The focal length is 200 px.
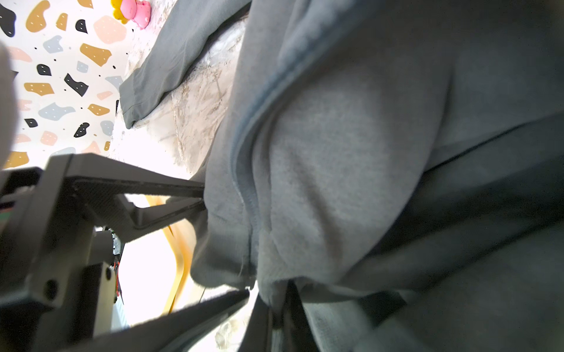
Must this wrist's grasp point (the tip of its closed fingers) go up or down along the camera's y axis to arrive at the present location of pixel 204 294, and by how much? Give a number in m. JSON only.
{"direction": "down", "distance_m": 0.062}

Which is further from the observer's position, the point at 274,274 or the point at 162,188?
the point at 162,188

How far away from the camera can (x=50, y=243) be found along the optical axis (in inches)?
3.18

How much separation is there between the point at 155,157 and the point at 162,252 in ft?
0.563

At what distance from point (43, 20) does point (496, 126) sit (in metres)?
0.718

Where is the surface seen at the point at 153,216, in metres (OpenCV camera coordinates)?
(-0.089, 0.029, 0.142)

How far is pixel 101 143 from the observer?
1.791 feet

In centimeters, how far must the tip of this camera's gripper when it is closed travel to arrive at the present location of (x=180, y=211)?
8.7

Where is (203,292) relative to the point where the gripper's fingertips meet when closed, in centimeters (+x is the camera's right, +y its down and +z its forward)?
(-7.3, 6.0, 10.2)

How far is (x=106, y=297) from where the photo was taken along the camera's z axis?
0.375ft

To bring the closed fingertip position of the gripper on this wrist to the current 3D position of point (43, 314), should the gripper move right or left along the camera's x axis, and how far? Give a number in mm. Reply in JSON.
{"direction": "left", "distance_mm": 93}

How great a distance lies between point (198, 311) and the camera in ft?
0.282

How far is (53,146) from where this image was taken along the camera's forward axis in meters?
0.486

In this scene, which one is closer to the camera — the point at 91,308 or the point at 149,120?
the point at 91,308

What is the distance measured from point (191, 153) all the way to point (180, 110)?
7.1 cm

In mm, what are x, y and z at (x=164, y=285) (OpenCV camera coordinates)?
(-106, 98, 185)

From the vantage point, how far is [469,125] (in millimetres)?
72

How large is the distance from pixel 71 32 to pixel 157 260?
0.565 meters

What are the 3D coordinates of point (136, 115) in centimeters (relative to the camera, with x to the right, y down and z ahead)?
(-25.5, -9.9, 35.8)

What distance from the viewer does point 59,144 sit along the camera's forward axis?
0.491m

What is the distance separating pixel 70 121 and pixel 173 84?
16.56 inches

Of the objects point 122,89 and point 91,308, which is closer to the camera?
point 91,308

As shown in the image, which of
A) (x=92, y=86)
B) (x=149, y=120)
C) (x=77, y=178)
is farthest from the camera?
(x=92, y=86)

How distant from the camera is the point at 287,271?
77 mm

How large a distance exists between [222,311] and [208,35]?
0.805 ft

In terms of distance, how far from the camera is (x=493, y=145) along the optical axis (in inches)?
2.79

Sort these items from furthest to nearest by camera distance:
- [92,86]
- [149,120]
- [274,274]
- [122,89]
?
[92,86] → [122,89] → [149,120] → [274,274]
